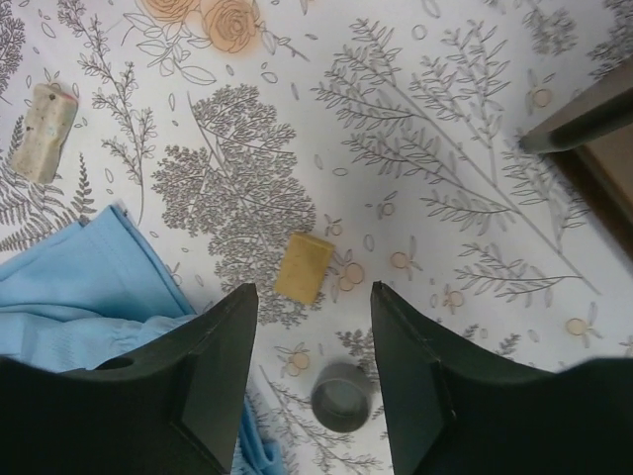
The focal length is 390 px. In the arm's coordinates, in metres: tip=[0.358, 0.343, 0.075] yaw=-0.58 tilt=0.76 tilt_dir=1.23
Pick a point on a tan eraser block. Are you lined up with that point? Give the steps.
Tan eraser block: at (304, 268)
Where the gripper would land if lowered vertically: (338, 264)
Error right in the image ≈ -0.015 m
Error up in the image ≈ 0.000 m
Image right, in the arm's axes = (cos(yaw), sin(yaw)) = (cos(-0.58), sin(-0.58)) = (0.836, -0.548)
Image up, in the arm's axes = (-sin(yaw), cos(yaw)) = (0.548, 0.836)
Move = error right × image right + error up × image up = -0.015 × (0.836, -0.548) + 0.000 × (0.548, 0.836) = (-0.013, 0.008) m
Goal = tip + move = (0.358, 0.343) + (-0.013, 0.008) = (0.345, 0.351) m
Distance to move = √((-0.013)² + 0.008²) = 0.015 m
Lined up (within 0.02 m)? 0.015 < 0.02, so yes
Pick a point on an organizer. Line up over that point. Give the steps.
Organizer: at (593, 123)
Where the gripper would land if lowered vertically: (338, 264)
Error right in the image ≈ 0.090 m
Error up in the image ≈ 0.059 m
Image right, in the arm's axes = (cos(yaw), sin(yaw)) = (cos(-0.58), sin(-0.58)) = (0.836, -0.548)
Image up, in the arm's axes = (-sin(yaw), cos(yaw)) = (0.548, 0.836)
Move = error right × image right + error up × image up = 0.090 × (0.836, -0.548) + 0.059 × (0.548, 0.836) = (0.108, 0.000) m
Goal = tip + move = (0.358, 0.343) + (0.108, 0.000) = (0.466, 0.343) m
Distance to move = √(0.108² + 0.000²) = 0.108 m
Lined up before the move (within 0.02 m)? 0.108 ≥ 0.02, so no
